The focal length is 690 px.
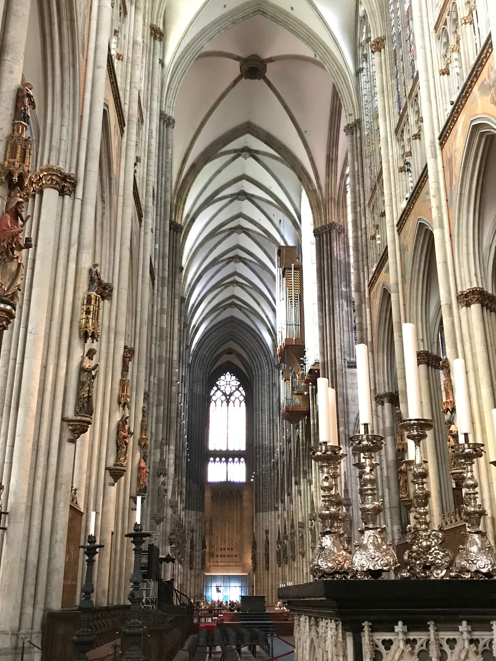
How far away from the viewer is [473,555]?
293cm

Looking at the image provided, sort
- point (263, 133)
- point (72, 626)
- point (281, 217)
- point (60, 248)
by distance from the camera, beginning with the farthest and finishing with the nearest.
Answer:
point (281, 217)
point (263, 133)
point (60, 248)
point (72, 626)

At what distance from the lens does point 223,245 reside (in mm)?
34714

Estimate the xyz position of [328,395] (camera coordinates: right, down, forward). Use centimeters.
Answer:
(42, 34, 361)

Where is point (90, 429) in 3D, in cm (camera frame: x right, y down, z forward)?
(-228, 144, 997)

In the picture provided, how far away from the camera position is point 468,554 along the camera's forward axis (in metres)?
2.95

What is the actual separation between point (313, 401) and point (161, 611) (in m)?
12.8

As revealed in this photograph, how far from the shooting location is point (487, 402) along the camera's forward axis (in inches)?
380

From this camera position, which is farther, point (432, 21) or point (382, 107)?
point (382, 107)

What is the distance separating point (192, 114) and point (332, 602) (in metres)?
23.9

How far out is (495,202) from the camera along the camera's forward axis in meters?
11.3

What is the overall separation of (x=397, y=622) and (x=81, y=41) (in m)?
8.77

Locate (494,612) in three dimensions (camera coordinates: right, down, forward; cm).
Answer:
(86, 98, 235)

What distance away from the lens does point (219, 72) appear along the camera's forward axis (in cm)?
2408

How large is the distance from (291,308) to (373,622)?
2726 cm

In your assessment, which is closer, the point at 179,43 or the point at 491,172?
the point at 491,172

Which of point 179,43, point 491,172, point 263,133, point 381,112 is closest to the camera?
point 491,172

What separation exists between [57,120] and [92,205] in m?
1.14

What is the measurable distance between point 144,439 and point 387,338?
660 cm

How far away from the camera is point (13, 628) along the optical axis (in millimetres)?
6667

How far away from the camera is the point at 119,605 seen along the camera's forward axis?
35.5ft

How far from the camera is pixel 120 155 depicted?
484 inches

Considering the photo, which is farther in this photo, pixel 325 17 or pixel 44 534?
pixel 325 17
